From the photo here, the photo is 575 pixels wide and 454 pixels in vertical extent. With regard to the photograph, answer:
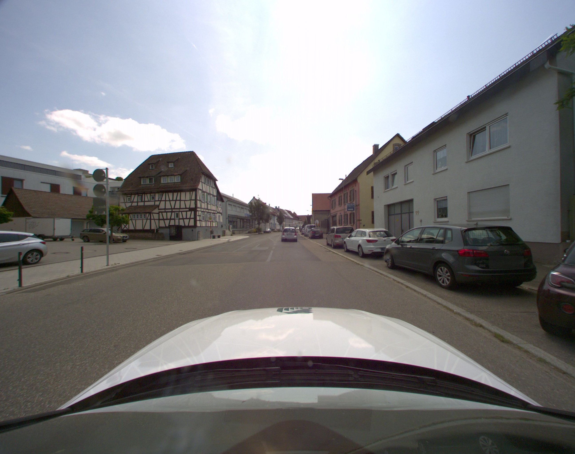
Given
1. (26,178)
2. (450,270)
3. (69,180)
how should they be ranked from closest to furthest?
(450,270)
(26,178)
(69,180)

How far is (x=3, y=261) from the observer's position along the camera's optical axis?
8584mm

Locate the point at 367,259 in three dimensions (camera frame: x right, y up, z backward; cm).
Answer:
(357, -155, -1013)

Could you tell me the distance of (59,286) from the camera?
19.9 ft

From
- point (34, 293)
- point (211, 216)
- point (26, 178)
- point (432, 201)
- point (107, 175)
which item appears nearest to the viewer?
point (34, 293)

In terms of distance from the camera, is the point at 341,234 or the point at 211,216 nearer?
the point at 341,234

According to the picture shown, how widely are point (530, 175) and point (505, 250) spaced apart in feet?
19.7

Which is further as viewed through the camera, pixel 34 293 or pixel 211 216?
pixel 211 216

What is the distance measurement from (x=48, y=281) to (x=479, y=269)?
38.8 ft

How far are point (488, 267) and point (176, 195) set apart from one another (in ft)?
99.2

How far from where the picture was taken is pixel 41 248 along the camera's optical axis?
9.69 m

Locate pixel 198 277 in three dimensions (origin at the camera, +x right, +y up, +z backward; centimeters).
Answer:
(-288, -156, -663)

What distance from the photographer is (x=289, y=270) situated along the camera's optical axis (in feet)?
24.2

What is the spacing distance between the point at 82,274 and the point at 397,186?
1935 centimetres

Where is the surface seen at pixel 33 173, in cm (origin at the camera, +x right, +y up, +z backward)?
(-4234, 841, -3531)

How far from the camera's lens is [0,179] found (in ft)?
105

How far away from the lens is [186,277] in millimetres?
6744

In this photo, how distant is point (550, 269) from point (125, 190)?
37.2 metres

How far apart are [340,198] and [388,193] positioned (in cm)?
1683

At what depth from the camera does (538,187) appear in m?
7.77

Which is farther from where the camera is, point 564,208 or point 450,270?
point 564,208

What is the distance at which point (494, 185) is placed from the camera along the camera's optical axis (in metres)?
9.39

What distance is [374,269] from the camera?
7.68 meters
